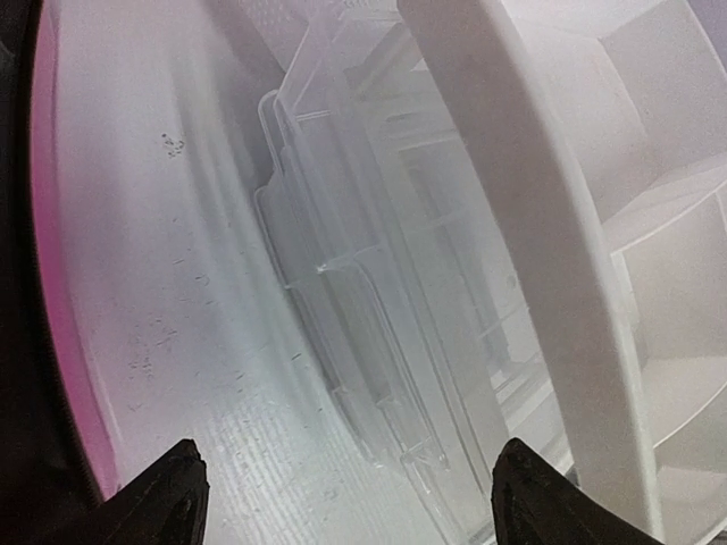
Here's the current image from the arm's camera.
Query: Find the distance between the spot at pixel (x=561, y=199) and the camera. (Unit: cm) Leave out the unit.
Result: 8.5
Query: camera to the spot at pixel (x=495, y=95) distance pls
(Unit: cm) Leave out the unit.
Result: 9.0
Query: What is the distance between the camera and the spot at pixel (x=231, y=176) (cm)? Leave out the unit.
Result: 27.2
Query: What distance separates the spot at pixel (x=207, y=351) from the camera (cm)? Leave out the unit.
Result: 24.3
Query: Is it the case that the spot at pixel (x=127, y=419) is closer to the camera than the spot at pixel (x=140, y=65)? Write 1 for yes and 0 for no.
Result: 1
